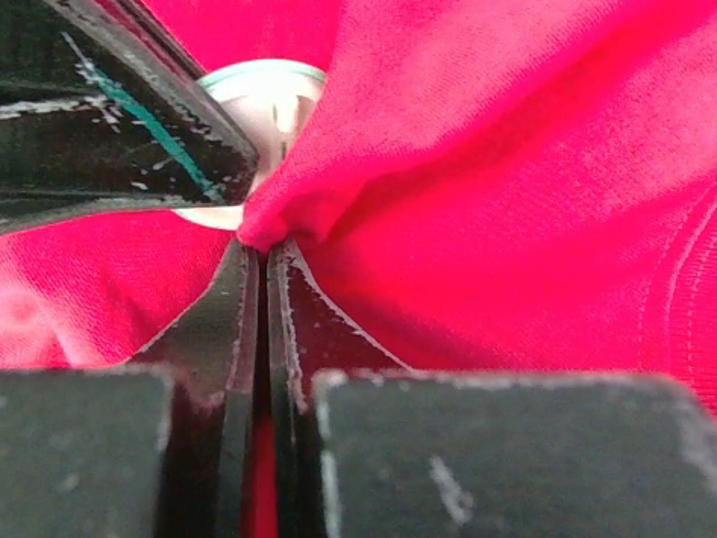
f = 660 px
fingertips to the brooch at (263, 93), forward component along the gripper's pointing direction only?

0.8 cm

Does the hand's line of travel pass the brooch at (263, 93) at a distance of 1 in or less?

no

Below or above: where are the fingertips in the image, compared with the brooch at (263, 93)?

below

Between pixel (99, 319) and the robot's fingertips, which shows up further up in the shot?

the robot's fingertips

